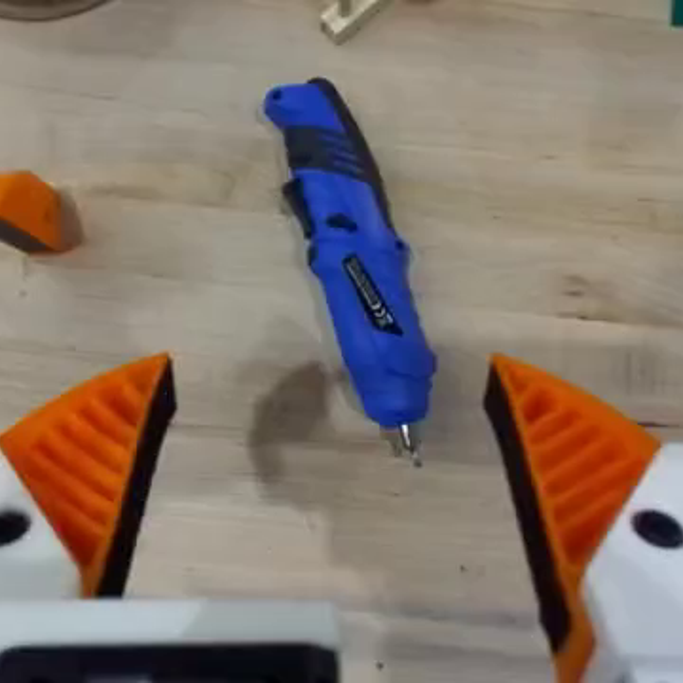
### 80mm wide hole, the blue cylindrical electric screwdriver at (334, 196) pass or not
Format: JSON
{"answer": true}

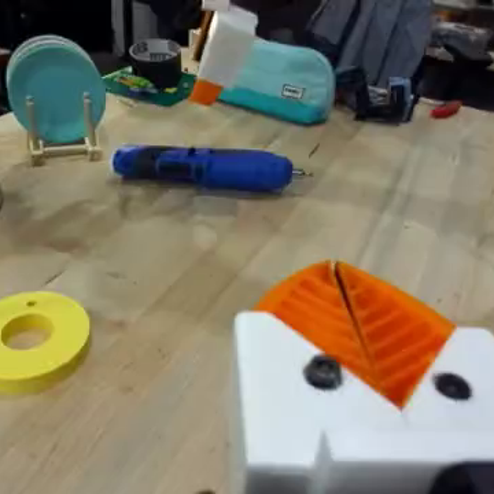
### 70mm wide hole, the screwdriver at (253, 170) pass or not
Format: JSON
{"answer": true}

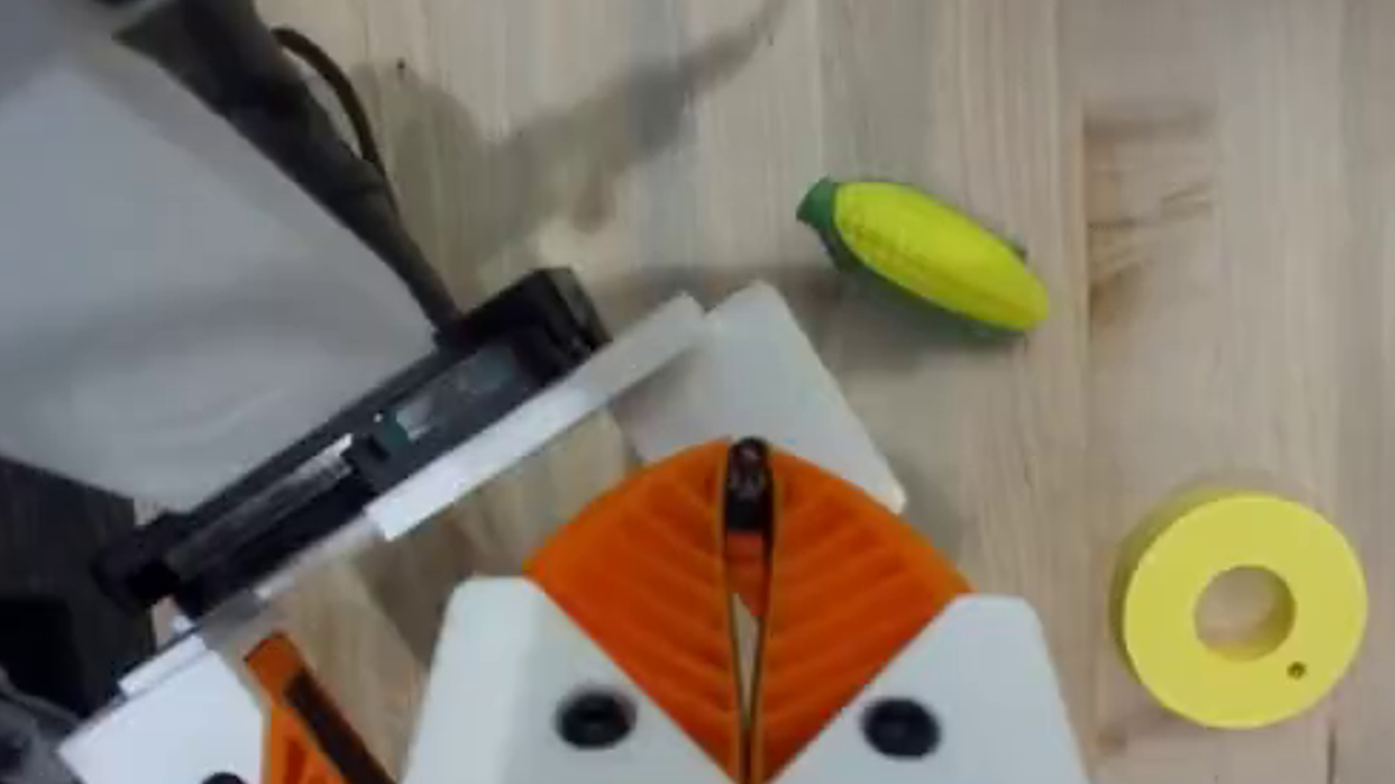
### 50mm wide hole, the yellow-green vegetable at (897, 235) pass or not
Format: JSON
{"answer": true}

